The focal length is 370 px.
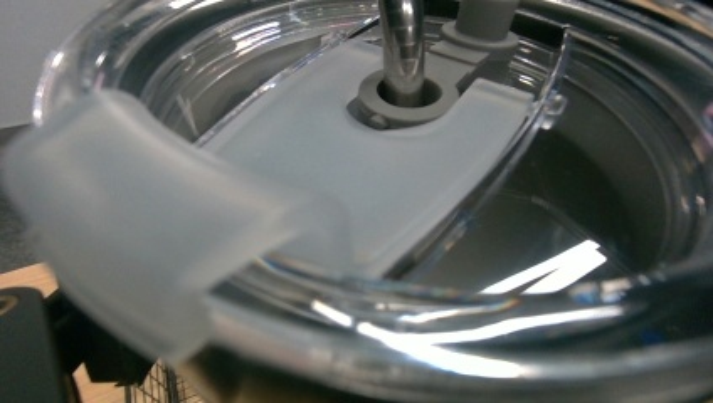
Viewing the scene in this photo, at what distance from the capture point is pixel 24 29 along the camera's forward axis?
1.202m
